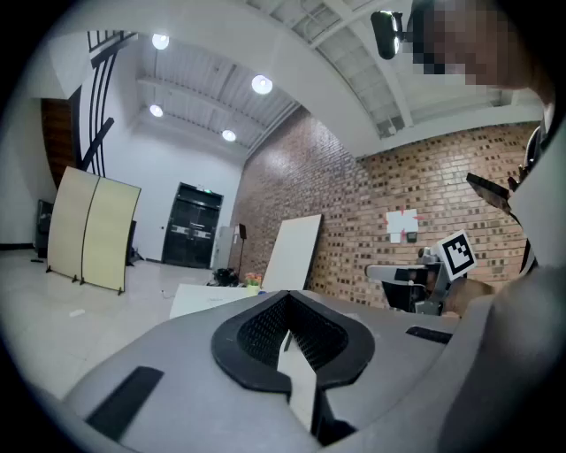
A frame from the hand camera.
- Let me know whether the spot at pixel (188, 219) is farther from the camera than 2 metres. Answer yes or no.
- Yes.
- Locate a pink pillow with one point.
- I don't see the pink pillow anywhere in the frame.
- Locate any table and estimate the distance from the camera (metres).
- (199, 296), 0.82 metres
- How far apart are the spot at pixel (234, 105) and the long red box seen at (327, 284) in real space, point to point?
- I can't answer that: there isn't a long red box in the photo.
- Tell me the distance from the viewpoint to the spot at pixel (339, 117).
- 1.05 metres.
